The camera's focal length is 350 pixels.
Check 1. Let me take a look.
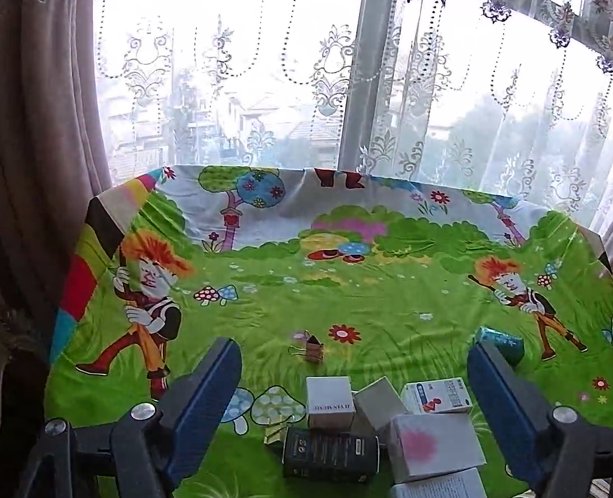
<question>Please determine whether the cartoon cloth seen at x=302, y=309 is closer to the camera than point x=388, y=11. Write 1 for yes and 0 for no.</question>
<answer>1</answer>
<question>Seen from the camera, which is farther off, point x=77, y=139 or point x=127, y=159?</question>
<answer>point x=127, y=159</answer>
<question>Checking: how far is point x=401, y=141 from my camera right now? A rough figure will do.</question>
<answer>73 cm</answer>
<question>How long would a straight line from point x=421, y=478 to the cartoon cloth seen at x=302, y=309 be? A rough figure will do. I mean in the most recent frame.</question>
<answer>28 cm</answer>
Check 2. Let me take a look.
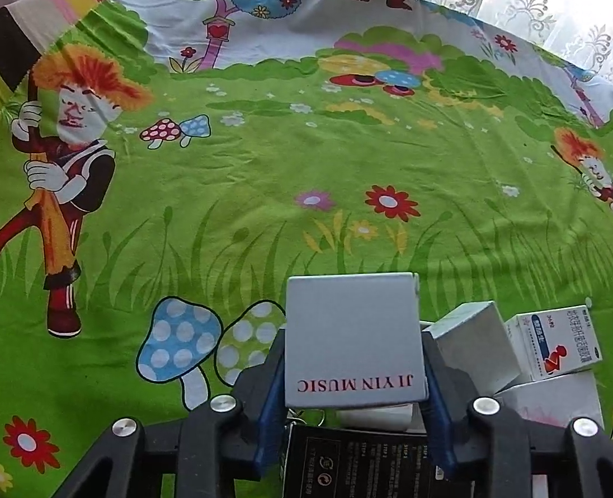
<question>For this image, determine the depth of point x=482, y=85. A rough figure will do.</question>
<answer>38 cm</answer>
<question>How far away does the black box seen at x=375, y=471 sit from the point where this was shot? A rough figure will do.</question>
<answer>12 cm</answer>
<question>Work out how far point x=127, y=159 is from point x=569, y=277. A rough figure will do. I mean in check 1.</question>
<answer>96 cm</answer>
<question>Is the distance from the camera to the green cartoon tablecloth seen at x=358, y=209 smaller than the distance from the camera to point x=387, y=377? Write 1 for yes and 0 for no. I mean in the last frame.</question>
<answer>0</answer>
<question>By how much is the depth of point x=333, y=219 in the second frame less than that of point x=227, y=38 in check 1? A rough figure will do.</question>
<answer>35 cm</answer>
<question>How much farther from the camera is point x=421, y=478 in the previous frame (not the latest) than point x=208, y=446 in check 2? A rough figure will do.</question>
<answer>18 cm</answer>
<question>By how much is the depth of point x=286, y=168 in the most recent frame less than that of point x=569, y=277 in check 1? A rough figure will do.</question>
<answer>26 cm</answer>
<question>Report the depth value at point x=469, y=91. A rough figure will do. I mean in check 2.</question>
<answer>37 cm</answer>
